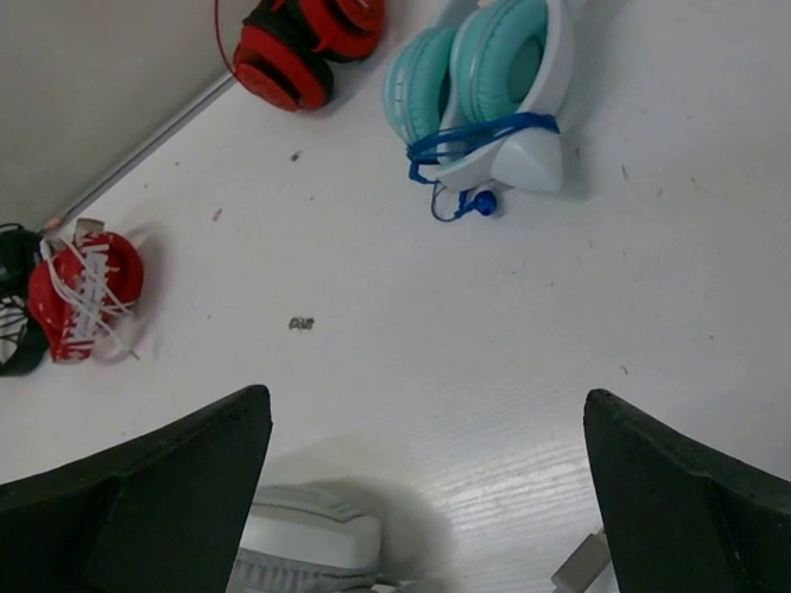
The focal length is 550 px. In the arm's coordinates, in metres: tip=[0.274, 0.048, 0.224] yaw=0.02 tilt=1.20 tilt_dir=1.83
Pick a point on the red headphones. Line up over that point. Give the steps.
Red headphones: pixel (289, 35)
Going straight down, the gripper lands at: (622, 442)
Offset right in the image ≈ -0.219 m
Offset up in the image ≈ 0.328 m
Image right, in the arm's axes = (cos(yaw), sin(yaw)) = (cos(0.02), sin(0.02)) = (1.000, 0.020)
Image up, in the arm's axes = (-sin(yaw), cos(yaw)) = (-0.020, 1.000)
Move = offset right * image right + offset up * image up = -0.219 * (1.000, 0.020) + 0.328 * (-0.020, 1.000) = (-0.226, 0.324) m
New position = tip + move = (0.274, 0.048) + (-0.226, 0.324) = (0.048, 0.372) m
Length of the move = sqrt((-0.226)^2 + 0.324^2) = 0.395 m
Lined up already (within 0.02 m)? 0.395 >= 0.02, so no
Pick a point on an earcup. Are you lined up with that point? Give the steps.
Earcup: pixel (500, 42)
Going straight down, the gripper lands at: (622, 442)
Offset right in the image ≈ -0.034 m
Offset up in the image ≈ 0.238 m
Image right, in the arm's axes = (cos(yaw), sin(yaw)) = (cos(0.02), sin(0.02)) = (1.000, 0.020)
Image up, in the arm's axes = (-sin(yaw), cos(yaw)) = (-0.020, 1.000)
Move = offset right * image right + offset up * image up = -0.034 * (1.000, 0.020) + 0.238 * (-0.020, 1.000) = (-0.039, 0.237) m
New position = tip + move = (0.274, 0.048) + (-0.039, 0.237) = (0.235, 0.285) m
Length of the move = sqrt((-0.039)^2 + 0.237^2) = 0.240 m
Lined up (within 0.02 m)? 0.240 >= 0.02, so no
